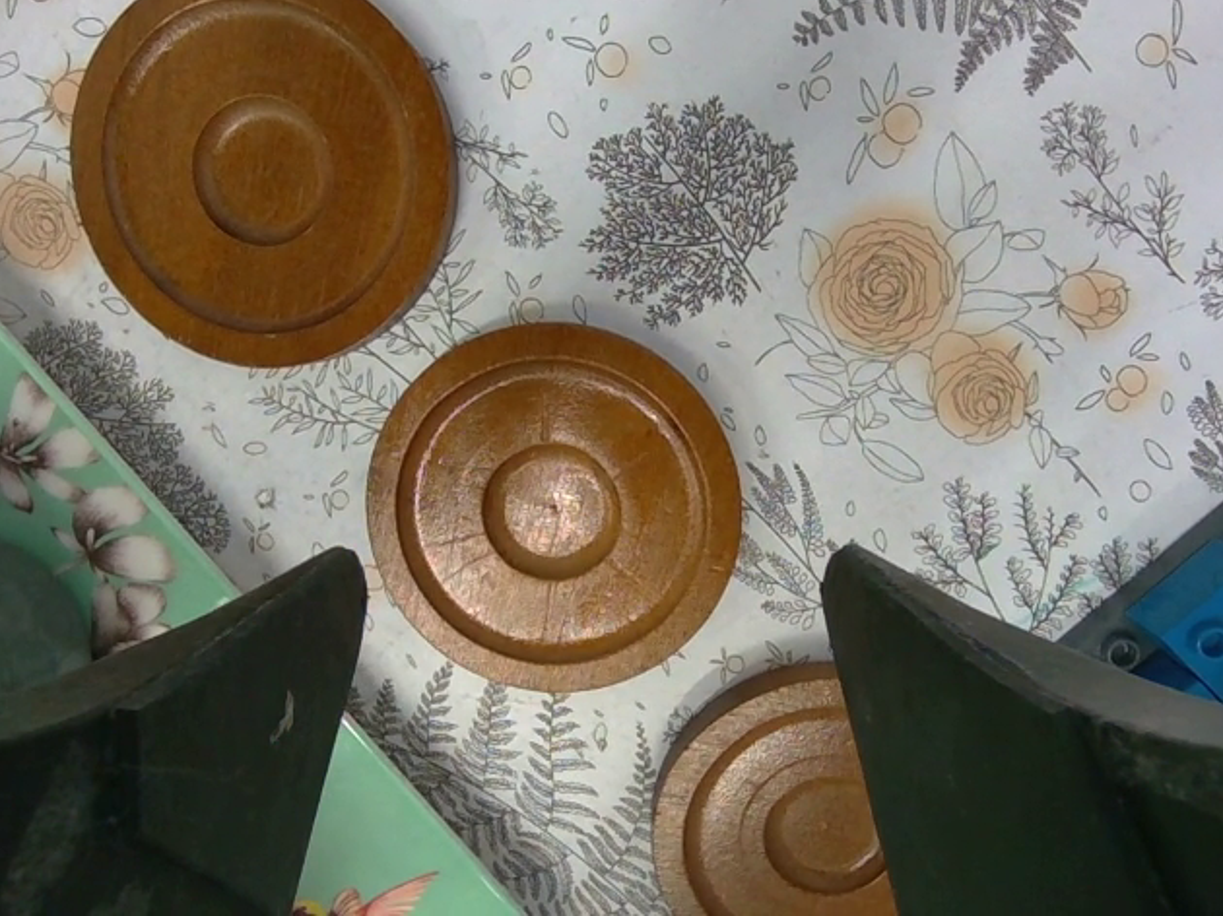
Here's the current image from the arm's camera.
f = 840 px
(1) Can you tell me if the dark brown coaster at 552,480 is too wide for a gripper that opens to 5 cm?
Solution: Yep.
(2) The dark brown coaster at 552,480 won't move. To reach it, does the leaf-printed cloth at 1010,266 go up or down in the image?
Solution: Down.
(3) The dark brown coaster at 552,480 stays put; if you carried the leaf-printed cloth at 1010,266 there, would you move it right or left across the image?
Solution: Left.
